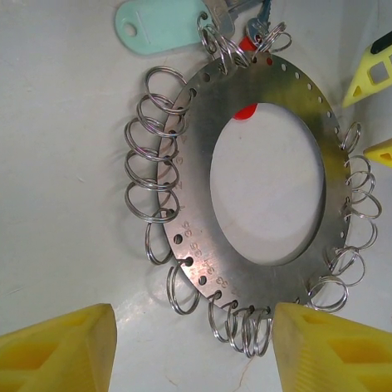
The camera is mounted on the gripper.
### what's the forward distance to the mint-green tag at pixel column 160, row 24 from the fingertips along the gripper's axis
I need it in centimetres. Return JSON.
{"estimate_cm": 9.4}

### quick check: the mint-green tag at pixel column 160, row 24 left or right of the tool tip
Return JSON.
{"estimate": "left"}

